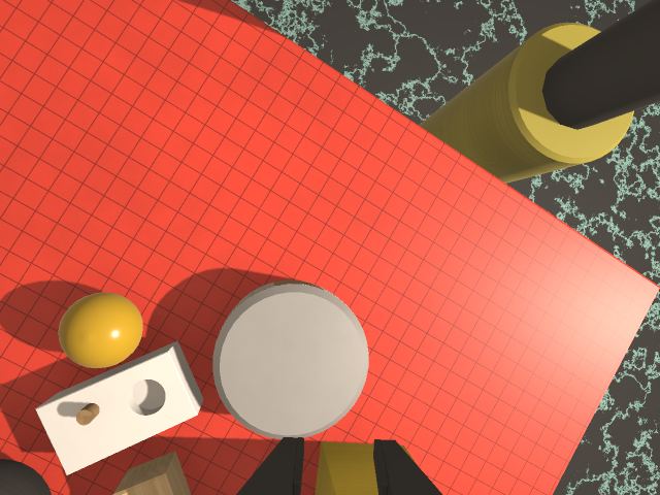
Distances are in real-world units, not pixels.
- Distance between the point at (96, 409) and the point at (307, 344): 0.11 metres
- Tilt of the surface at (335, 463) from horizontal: 90 degrees
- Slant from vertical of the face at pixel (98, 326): 69 degrees
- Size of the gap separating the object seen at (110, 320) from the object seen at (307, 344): 0.04 metres
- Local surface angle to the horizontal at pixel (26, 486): 89 degrees
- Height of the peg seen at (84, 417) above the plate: 0.01 metres
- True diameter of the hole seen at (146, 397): 0.02 metres
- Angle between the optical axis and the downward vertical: 9 degrees
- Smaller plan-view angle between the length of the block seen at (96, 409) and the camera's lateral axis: 23 degrees
